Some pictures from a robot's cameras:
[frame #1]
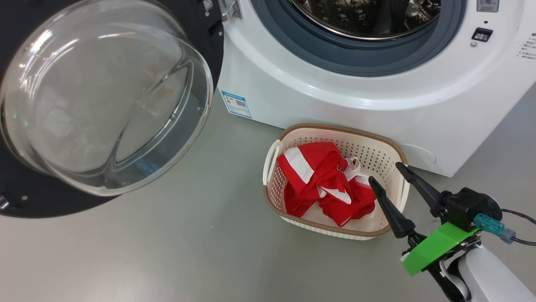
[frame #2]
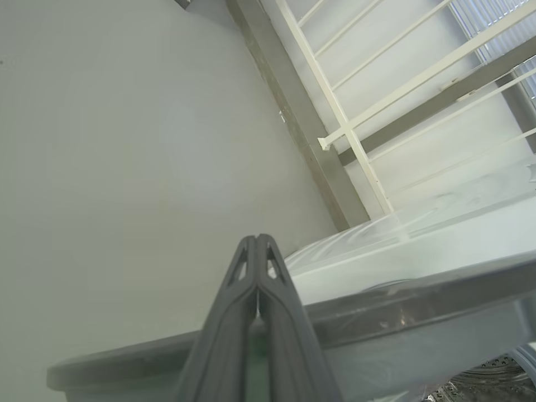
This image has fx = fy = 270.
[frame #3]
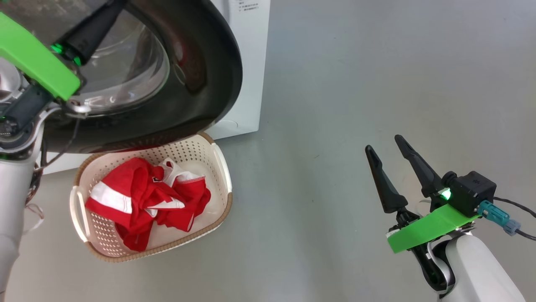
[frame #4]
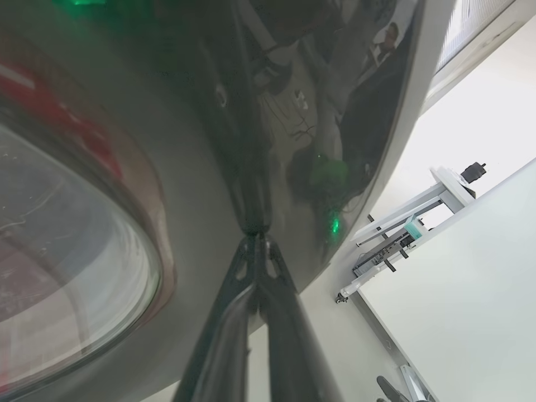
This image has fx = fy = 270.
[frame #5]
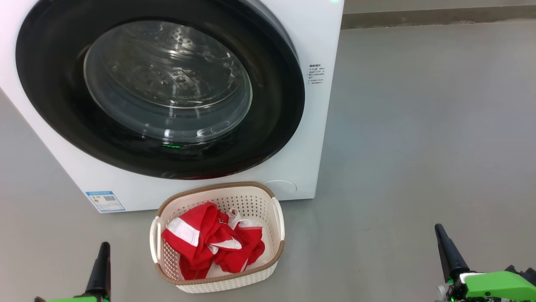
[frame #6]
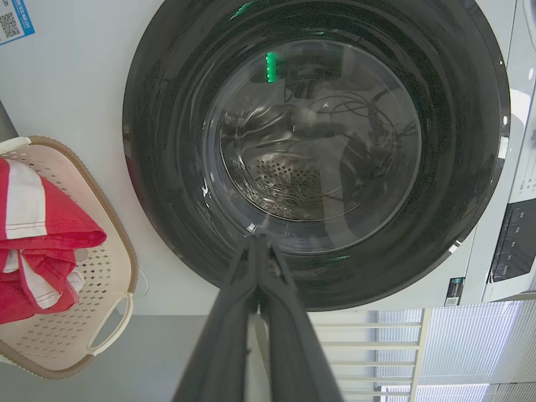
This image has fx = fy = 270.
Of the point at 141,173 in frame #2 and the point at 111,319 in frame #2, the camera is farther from the point at 141,173 in frame #2.
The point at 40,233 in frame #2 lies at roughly 19.5 inches from the camera.
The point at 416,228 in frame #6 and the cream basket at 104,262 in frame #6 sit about 19.1 inches from each other.
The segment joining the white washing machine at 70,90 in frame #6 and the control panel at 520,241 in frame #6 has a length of 26.5 inches.
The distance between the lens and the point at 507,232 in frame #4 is 42.8 inches.
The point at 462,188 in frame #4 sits 48.6 inches from the camera.
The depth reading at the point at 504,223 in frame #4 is 43.0 inches.
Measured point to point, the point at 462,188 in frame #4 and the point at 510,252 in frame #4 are 12.6 inches apart.
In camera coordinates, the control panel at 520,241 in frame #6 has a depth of 15.7 inches.
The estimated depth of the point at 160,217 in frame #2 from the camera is 26.8 inches.
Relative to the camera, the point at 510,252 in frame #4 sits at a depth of 42.5 inches.
